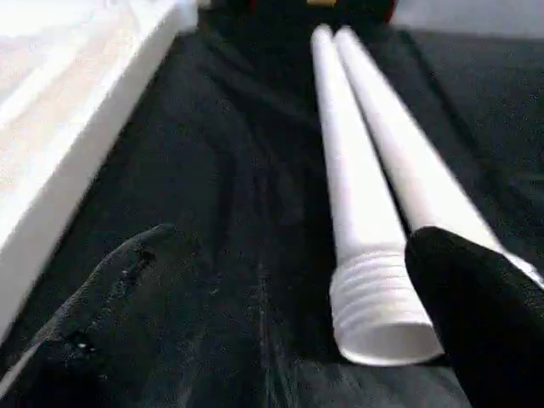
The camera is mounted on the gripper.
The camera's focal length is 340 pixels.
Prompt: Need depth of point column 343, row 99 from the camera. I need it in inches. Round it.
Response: 12

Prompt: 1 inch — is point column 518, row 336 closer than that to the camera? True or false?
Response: false

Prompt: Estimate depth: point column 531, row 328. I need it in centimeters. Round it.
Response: 5

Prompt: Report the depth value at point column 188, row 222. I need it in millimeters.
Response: 244

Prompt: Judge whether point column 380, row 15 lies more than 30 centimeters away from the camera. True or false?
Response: true

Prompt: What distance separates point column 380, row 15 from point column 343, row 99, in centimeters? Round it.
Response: 39

